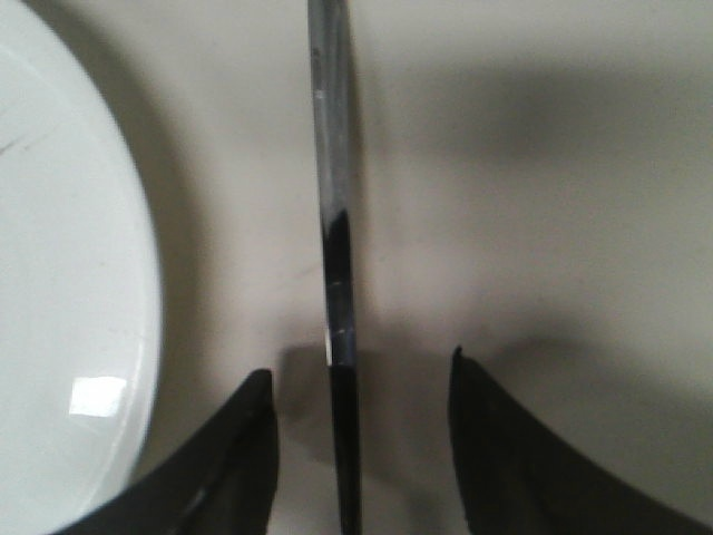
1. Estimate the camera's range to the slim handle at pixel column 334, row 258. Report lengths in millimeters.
About 131 millimeters.
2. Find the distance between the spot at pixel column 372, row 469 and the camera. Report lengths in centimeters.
About 13.0 centimeters.
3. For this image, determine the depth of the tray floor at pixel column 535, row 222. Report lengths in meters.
About 0.129 meters.
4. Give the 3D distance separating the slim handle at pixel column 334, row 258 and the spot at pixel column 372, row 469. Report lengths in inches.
About 2.0 inches.
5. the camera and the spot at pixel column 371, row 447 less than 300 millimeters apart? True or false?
True.
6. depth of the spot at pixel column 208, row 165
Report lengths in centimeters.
About 13.6 centimeters.
